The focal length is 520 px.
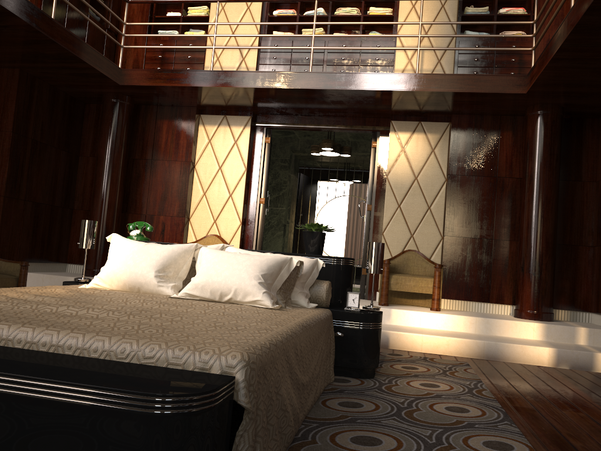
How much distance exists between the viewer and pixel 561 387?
309 cm

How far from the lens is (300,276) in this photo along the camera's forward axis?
2841 mm

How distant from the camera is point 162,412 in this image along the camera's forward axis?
1.03 m

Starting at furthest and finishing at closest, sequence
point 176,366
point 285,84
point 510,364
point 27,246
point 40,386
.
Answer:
point 27,246
point 285,84
point 510,364
point 176,366
point 40,386

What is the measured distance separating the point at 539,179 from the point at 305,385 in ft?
11.5

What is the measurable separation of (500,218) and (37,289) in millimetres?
4116

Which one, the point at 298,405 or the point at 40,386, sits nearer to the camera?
the point at 40,386

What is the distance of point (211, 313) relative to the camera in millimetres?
1962

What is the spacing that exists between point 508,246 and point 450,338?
148 centimetres

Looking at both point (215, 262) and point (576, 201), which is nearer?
point (215, 262)

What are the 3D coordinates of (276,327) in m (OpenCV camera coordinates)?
(-0.08, 0.35, 1.78)

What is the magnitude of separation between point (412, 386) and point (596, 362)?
1839 mm

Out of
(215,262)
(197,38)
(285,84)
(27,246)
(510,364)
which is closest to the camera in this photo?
(215,262)

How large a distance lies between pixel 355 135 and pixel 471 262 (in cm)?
248

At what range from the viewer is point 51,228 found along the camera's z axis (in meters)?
5.52

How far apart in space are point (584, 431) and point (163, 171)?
15.3 feet

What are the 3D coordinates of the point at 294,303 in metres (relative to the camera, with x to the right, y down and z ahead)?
(-0.03, 0.41, 2.73)

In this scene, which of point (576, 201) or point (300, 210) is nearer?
point (576, 201)

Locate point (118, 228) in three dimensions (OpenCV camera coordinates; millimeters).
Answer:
(-1926, 28, 5518)

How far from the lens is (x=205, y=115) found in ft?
18.9

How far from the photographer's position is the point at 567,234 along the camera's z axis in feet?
16.0

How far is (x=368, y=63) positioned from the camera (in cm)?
554

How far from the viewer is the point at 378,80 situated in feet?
15.4
